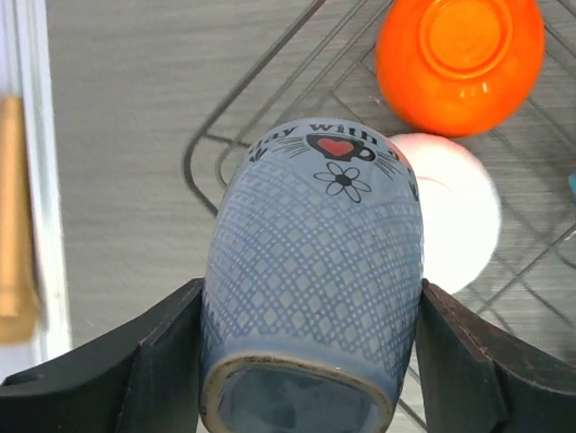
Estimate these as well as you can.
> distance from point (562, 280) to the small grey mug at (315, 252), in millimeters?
304 millimeters
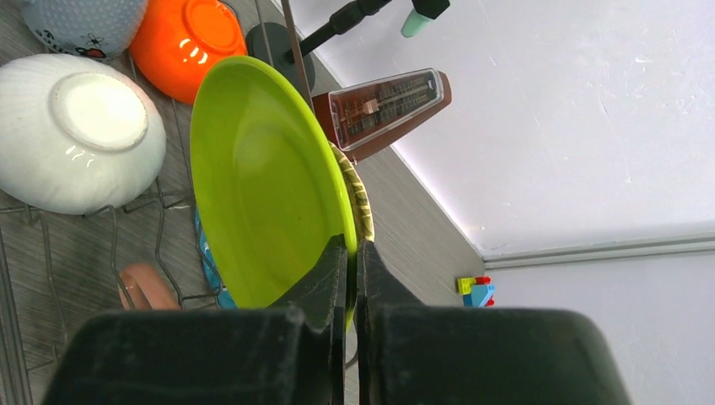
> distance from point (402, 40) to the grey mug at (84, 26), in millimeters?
399 millimeters
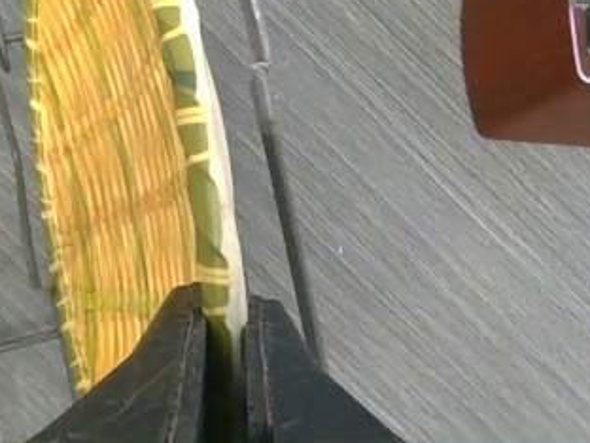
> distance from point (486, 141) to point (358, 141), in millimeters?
62 millimeters
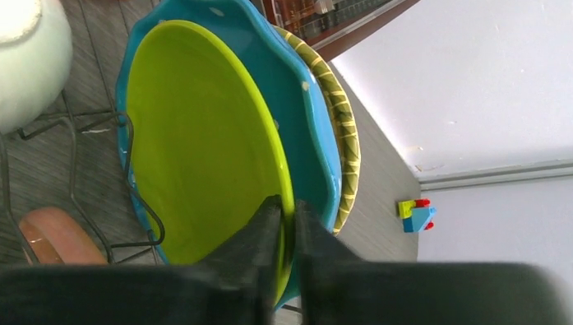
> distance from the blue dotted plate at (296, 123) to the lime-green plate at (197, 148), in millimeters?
58 millimeters
